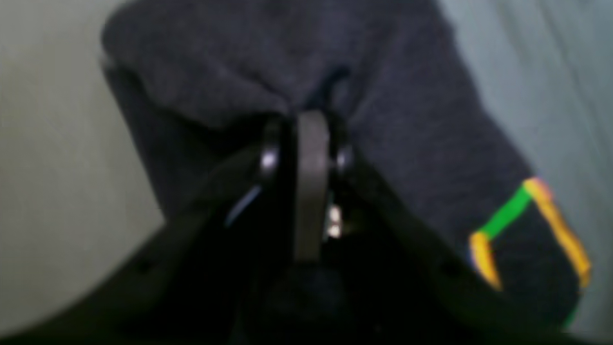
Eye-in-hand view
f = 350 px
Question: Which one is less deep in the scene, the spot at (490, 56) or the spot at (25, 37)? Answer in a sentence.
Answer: Looking at the spot at (490, 56) and the spot at (25, 37), the camera sits closer to the spot at (25, 37).

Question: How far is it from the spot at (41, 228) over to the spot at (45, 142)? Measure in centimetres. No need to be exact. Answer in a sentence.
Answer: The real-world distance between the spot at (41, 228) and the spot at (45, 142) is approximately 4 centimetres.

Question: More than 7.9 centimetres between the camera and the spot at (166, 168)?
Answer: Yep

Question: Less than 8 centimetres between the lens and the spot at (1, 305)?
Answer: Nope

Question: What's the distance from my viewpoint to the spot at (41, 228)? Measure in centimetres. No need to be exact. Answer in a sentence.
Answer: Measured from the camera, the spot at (41, 228) is 15 centimetres away.

